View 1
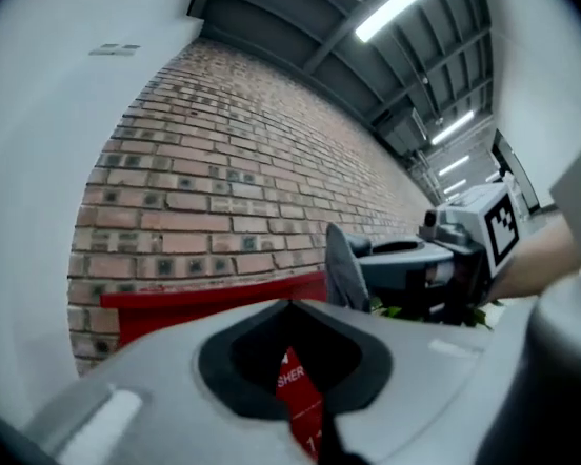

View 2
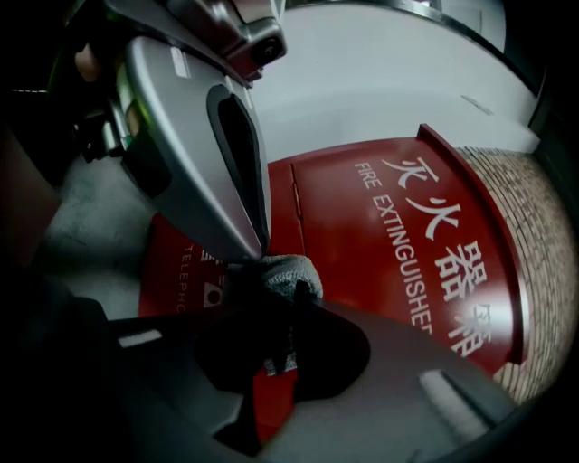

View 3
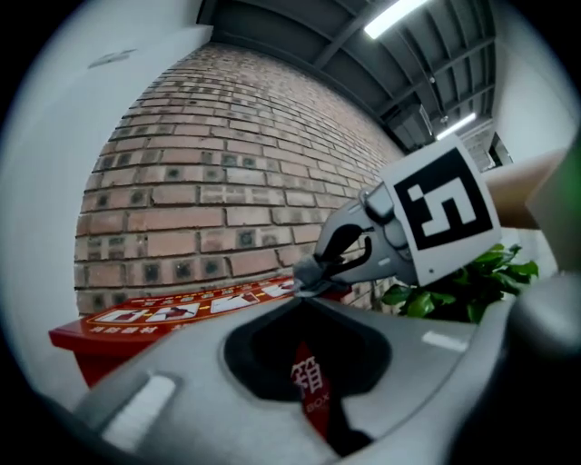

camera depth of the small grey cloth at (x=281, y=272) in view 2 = 3.8 in
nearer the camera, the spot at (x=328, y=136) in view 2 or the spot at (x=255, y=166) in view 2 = The spot at (x=255, y=166) in view 2
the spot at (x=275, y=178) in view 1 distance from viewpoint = 23.8 in
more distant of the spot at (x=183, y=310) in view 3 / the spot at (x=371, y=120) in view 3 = The spot at (x=371, y=120) in view 3
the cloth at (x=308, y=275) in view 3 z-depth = 6.4 in
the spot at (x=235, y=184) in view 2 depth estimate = 2.0 in
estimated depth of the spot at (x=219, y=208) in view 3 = 12.2 in
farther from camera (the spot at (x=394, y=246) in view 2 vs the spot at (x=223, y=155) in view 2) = The spot at (x=394, y=246) in view 2
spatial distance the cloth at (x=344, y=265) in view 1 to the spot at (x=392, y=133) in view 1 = 127.7 in
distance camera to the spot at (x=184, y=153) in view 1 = 16.2 in
